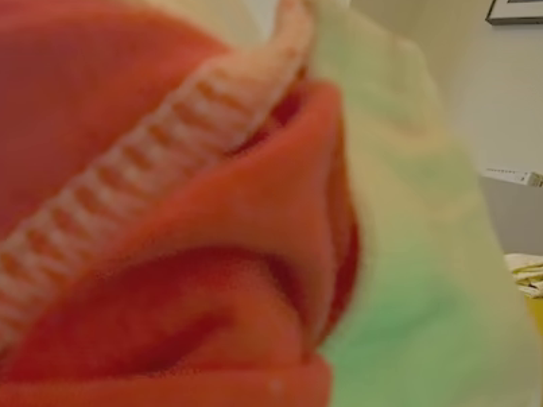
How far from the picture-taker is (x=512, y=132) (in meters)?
1.975

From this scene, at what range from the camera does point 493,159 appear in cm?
199.1

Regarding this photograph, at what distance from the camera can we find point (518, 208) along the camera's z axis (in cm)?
148.7

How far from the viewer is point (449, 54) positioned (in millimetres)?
2258

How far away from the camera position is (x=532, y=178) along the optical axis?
61.73 inches

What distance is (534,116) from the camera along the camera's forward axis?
6.347 ft
